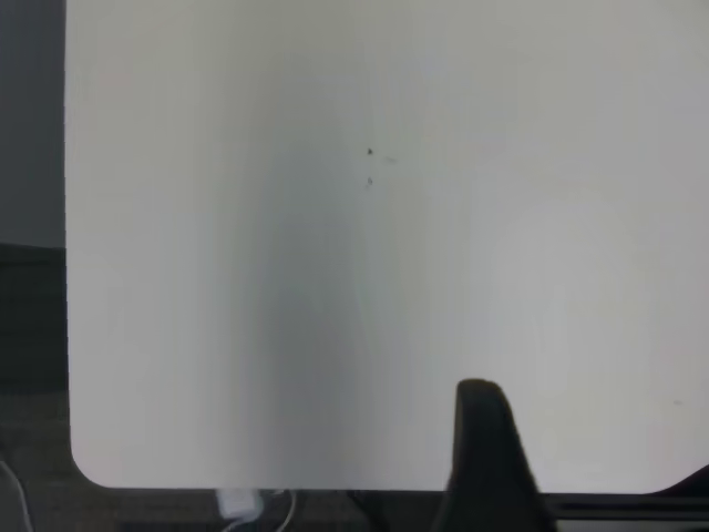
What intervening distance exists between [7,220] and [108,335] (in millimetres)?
378

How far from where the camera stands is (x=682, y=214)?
448mm

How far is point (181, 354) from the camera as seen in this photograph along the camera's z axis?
480mm

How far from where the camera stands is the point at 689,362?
0.446m

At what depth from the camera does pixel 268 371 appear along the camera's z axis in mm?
474

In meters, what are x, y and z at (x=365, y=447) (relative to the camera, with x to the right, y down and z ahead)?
(0.002, 0.119, 0.467)

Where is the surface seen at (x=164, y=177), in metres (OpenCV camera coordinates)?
(-0.140, -0.068, 0.482)

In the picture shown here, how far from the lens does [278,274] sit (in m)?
0.474

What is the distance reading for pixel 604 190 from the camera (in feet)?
1.485

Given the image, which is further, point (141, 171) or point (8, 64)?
point (8, 64)

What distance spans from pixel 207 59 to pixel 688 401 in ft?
1.308

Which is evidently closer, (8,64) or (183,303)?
(183,303)

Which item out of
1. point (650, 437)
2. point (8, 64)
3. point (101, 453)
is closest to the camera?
point (650, 437)

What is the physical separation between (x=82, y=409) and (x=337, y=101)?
0.283 meters

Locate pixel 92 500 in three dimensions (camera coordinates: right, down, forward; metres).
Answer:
(-0.562, 0.473, 1.430)

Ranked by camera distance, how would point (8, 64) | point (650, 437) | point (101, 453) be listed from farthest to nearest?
point (8, 64), point (101, 453), point (650, 437)

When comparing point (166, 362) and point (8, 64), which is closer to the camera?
point (166, 362)

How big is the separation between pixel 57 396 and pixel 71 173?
108.1 cm

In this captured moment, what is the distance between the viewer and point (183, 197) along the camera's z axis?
480 mm

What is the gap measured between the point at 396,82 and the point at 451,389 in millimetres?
214

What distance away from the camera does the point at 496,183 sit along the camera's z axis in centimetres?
46.0

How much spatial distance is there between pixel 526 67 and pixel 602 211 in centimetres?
10.9

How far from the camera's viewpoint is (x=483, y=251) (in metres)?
0.460
